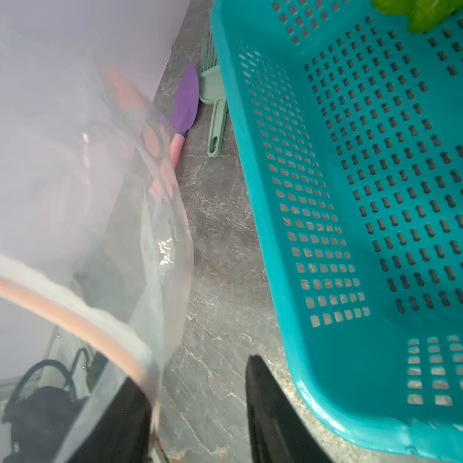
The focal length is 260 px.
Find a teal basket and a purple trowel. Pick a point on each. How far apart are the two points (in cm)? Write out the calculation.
Teal basket: at (400, 134), depth ≈ 21.9 cm
Purple trowel: at (186, 98), depth ≈ 42.8 cm
Gap in the image plane ≈ 22.6 cm
Depth gap = 42.8 − 21.9 = 20.9 cm
Distance = √(gap in the image plane² + depth gap²) = √(22.6² + 20.9²) = 30.8 cm
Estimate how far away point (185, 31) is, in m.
0.479
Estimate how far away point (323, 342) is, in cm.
15.4
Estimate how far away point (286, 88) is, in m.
0.268
